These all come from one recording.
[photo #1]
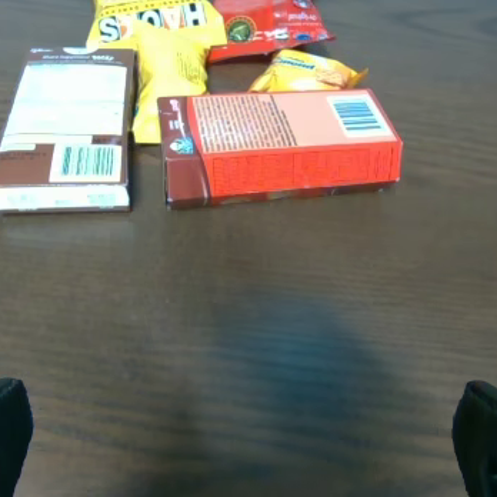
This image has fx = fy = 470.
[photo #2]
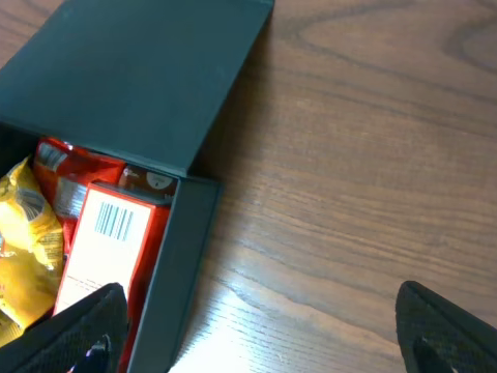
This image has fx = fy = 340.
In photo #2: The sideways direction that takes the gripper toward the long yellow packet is left.
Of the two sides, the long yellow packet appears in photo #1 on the left.
